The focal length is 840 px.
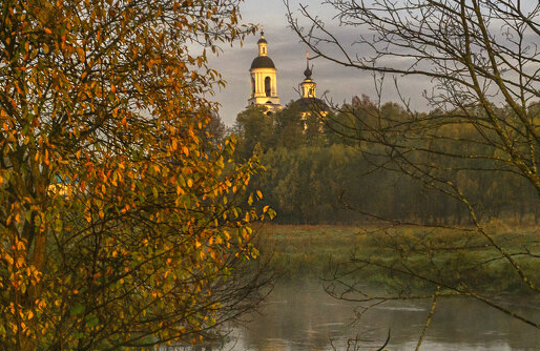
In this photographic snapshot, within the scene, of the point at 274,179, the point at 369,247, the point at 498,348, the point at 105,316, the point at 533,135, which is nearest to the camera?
the point at 533,135

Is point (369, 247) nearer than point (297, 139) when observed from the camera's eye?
Yes

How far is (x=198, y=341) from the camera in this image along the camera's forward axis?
8.72 meters

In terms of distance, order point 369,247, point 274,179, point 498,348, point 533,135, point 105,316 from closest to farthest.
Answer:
point 533,135 → point 105,316 → point 498,348 → point 369,247 → point 274,179

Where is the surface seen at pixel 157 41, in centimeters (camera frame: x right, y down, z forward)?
(-87, -103, 663)

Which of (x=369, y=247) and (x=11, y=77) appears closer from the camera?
(x=11, y=77)

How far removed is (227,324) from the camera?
19379mm

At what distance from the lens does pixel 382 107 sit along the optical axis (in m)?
6.79

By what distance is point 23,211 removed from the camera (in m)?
6.43

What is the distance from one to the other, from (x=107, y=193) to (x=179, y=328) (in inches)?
71.6

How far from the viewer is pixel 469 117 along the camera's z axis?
5.96 meters

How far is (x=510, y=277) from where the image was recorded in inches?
962

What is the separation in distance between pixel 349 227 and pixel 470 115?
103ft

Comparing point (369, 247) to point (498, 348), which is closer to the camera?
point (498, 348)

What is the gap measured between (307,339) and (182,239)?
11.4 meters

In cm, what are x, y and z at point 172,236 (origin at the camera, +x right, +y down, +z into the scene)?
(-75, 48, 652)

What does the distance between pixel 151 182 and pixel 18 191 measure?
987 millimetres

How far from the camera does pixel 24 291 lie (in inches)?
249

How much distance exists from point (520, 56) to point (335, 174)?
119 feet

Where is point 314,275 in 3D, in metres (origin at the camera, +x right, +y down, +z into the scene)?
(1.60, 3.60, 29.75)

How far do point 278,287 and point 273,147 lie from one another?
2654 centimetres

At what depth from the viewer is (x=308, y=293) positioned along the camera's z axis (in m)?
25.8

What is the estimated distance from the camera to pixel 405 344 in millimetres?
16720
